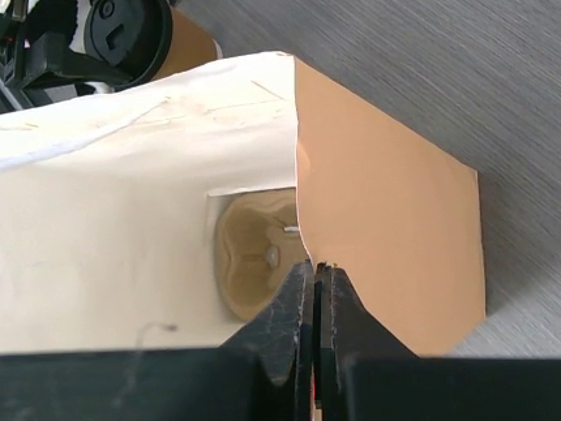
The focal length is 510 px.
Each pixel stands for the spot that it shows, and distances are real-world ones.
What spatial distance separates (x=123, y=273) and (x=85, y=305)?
30 millimetres

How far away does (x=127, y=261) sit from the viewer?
1.071 feet

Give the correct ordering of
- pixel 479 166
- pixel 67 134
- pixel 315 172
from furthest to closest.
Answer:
pixel 479 166 → pixel 67 134 → pixel 315 172

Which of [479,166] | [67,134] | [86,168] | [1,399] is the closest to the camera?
[1,399]

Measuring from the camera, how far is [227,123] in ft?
0.73

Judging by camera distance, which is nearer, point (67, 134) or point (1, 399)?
point (1, 399)

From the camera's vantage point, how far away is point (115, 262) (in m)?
0.32

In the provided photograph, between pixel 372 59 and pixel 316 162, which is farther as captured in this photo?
pixel 372 59

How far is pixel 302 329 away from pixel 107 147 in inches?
7.64

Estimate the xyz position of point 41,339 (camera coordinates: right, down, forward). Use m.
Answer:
(-0.126, 0.069, 0.282)

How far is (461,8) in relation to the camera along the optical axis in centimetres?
38.4

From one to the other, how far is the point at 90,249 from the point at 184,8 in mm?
317

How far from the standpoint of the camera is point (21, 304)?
0.28 meters

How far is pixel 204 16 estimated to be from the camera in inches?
20.27

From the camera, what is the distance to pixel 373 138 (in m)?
0.19

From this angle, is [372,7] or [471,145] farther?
[372,7]

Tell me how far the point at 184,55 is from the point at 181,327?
23.2 centimetres

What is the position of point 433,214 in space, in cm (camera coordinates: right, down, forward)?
(7.7, 0.2, 24.9)

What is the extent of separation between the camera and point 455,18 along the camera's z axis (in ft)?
1.26

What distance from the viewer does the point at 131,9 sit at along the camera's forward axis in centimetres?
41.7

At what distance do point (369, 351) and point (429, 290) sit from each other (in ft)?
0.52

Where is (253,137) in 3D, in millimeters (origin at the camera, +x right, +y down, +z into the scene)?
(-13, -36, 253)

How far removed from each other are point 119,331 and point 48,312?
0.04 m
